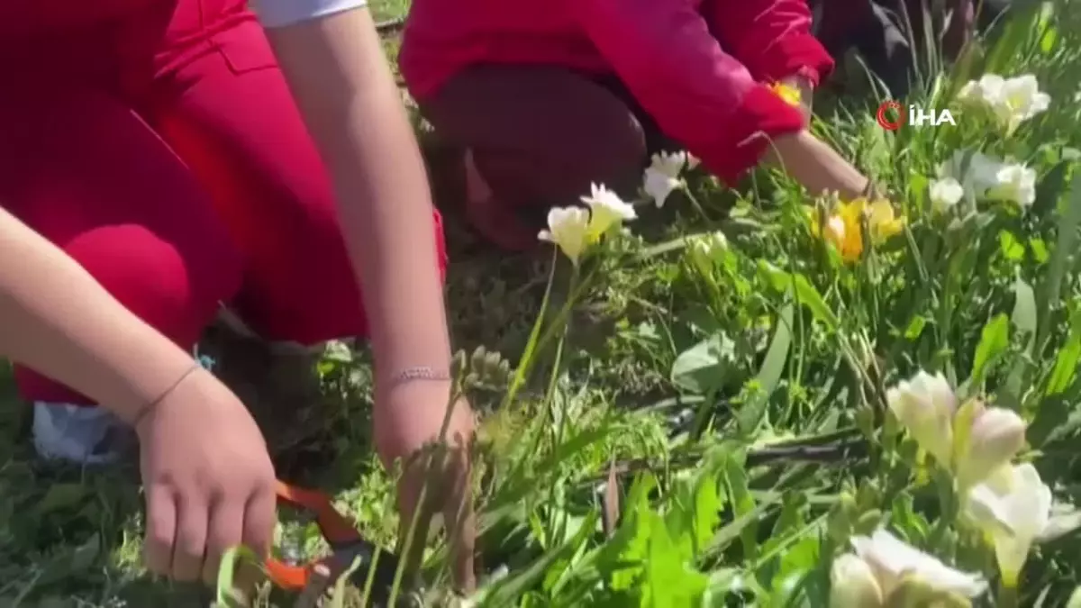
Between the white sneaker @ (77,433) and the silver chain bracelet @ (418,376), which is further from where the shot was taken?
The white sneaker, it's more distant.
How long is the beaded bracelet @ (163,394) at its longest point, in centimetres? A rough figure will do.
7 cm or so.
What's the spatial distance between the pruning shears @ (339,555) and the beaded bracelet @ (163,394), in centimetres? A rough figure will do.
It comes to 18 cm.
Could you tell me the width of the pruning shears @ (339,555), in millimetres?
Maybe 64 mm.
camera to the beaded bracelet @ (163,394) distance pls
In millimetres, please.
1395 mm or so.
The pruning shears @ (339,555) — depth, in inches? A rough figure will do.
About 56 in.
